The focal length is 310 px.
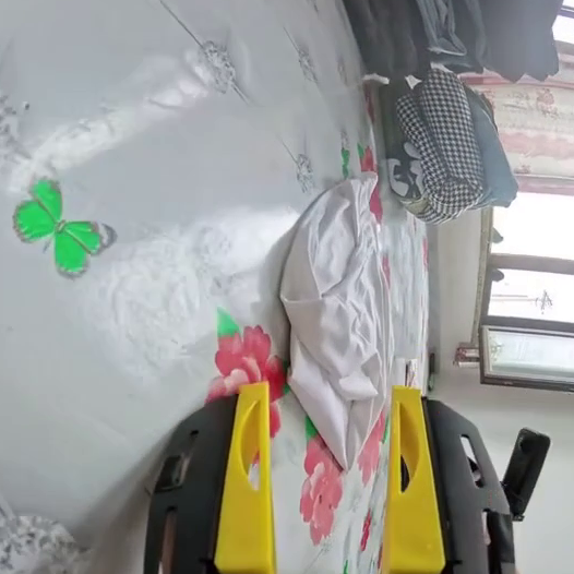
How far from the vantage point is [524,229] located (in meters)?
1.722

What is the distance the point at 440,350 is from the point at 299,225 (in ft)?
7.846

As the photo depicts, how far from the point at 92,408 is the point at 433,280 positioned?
2.139 m

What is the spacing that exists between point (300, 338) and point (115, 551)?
0.163 meters

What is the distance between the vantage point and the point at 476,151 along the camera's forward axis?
20.11 inches

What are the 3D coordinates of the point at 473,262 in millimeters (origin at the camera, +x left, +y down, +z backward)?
(-1153, -222, -1760)

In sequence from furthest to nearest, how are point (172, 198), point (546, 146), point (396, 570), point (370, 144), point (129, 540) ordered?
point (546, 146), point (370, 144), point (172, 198), point (129, 540), point (396, 570)

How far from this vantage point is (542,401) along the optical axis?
5.718 ft

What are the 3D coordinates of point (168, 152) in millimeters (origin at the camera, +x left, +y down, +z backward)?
(50, -59, -126)

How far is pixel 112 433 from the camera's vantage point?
0.086 m

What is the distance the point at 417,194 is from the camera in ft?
2.000

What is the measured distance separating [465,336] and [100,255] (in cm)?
245.0

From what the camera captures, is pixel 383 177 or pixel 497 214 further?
pixel 497 214

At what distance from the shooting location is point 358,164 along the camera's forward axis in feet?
1.309

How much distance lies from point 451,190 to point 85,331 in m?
0.626

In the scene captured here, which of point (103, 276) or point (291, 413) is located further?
point (291, 413)

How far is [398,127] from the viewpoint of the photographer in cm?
58.2

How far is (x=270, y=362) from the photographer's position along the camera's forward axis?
0.611ft

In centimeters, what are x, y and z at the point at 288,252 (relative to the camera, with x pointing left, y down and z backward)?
(-0.1, -2.4, -21.8)

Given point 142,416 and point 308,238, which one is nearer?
point 142,416

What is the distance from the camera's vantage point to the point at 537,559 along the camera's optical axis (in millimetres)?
895

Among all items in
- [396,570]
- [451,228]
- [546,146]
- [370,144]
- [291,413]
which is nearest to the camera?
[396,570]

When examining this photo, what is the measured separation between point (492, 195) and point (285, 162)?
0.507 m
